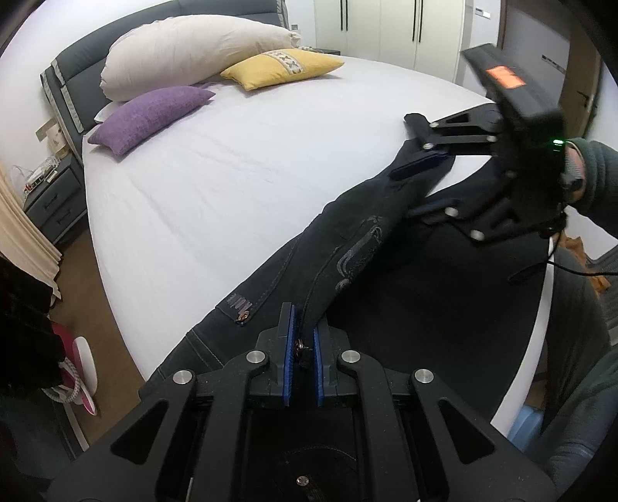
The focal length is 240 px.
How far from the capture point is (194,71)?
74.8cm

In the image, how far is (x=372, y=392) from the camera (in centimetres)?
6.3

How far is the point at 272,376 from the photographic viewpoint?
76 mm

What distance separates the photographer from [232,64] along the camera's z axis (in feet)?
2.531

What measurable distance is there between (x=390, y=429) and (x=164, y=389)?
7.0cm

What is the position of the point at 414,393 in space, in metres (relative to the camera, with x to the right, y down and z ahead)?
(0.036, 0.046, 0.064)

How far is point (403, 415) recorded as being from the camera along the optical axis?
0.064m

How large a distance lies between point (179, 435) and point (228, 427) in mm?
17

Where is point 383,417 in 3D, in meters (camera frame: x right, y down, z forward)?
(0.022, 0.045, 0.052)

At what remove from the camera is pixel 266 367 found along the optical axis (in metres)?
0.078

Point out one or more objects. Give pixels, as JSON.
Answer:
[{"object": "dark pants", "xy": [347, 247]}, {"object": "bed", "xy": [251, 161]}]

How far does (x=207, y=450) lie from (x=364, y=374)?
0.055 metres

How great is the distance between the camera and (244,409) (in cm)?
5.8

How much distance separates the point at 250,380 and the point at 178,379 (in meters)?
0.026

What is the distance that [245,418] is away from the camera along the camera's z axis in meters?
0.055
